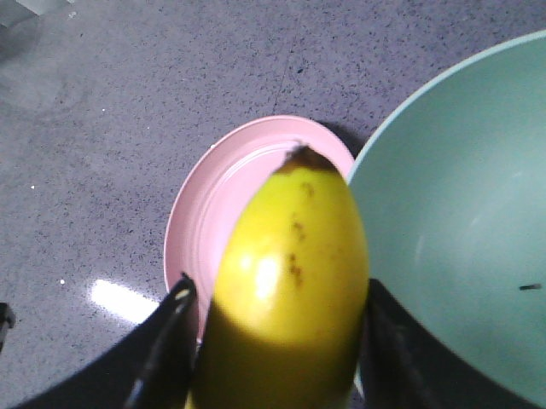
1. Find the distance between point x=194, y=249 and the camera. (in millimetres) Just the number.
383
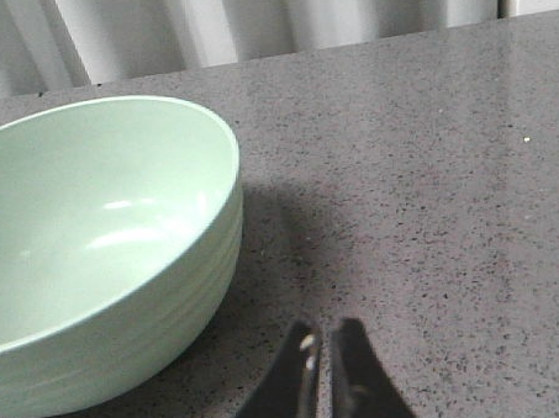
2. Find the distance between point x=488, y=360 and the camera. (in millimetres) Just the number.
284
